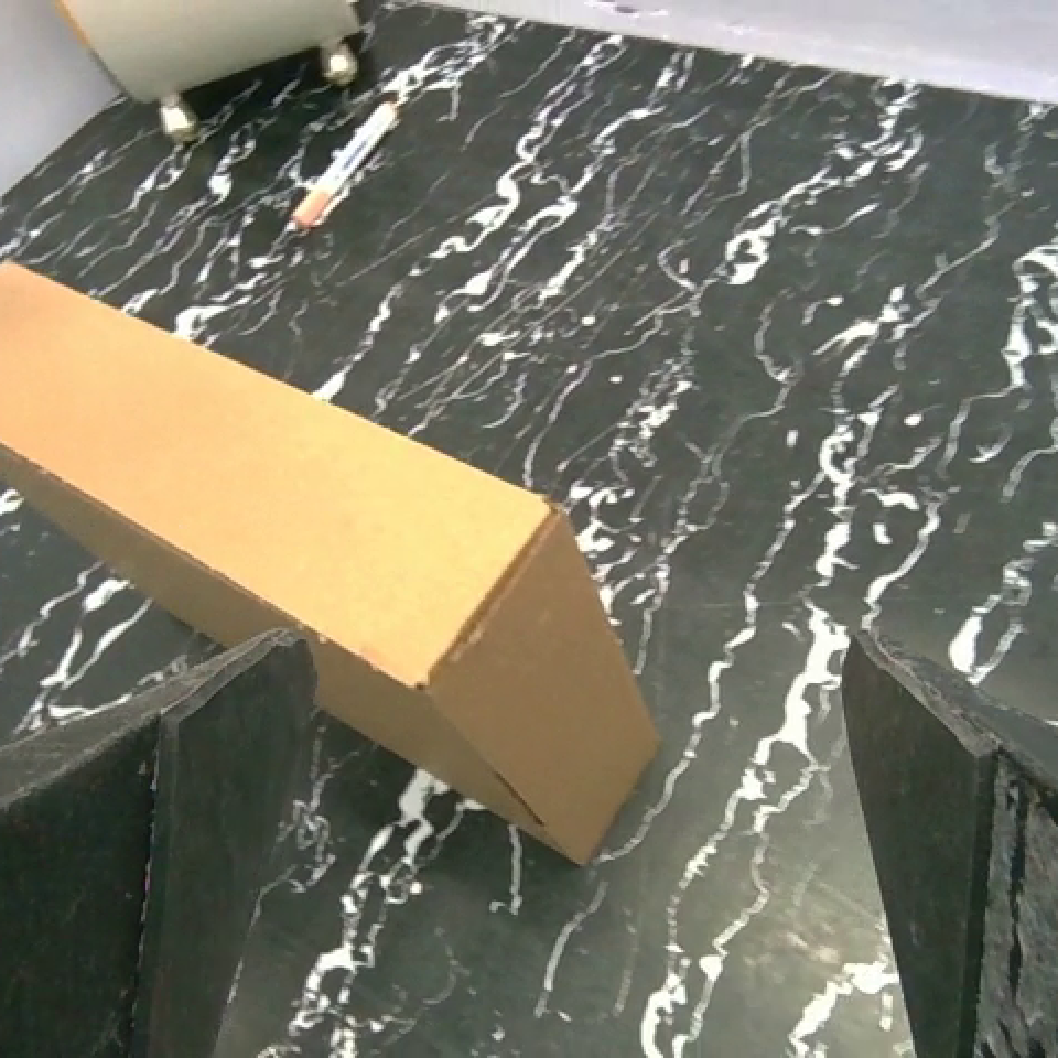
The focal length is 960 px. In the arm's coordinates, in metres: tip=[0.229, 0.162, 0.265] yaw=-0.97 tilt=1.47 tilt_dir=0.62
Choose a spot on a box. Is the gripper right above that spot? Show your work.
Box: at (285, 519)
Where the gripper would land: (724, 959)
Offset right in the picture ~ -0.095 m
Offset up in the picture ~ 0.084 m
Picture right, in the arm's axes = (cos(yaw), sin(yaw)) = (cos(-0.97), sin(-0.97)) = (0.565, -0.825)
Picture up, in the arm's axes = (-sin(yaw), cos(yaw)) = (0.825, 0.565)
Move = offset right * picture right + offset up * picture up = -0.095 * (0.565, -0.825) + 0.084 * (0.825, 0.565) = (0.016, 0.126) m
New position = tip + move = (0.229, 0.162) + (0.016, 0.126) = (0.245, 0.288) m
Distance to move = sqrt(0.016**2 + 0.126**2) = 0.127 m
Lined up (within 0.02 m)? 0.127 >= 0.02, so no
